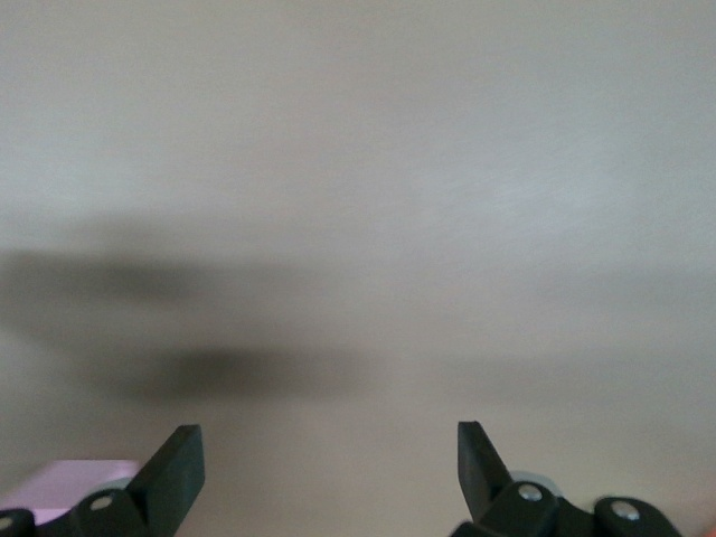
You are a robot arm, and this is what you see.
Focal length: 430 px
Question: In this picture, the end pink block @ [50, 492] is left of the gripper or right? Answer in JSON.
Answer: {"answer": "left"}

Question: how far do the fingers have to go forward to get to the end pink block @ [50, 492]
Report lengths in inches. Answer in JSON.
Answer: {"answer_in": 5.9}

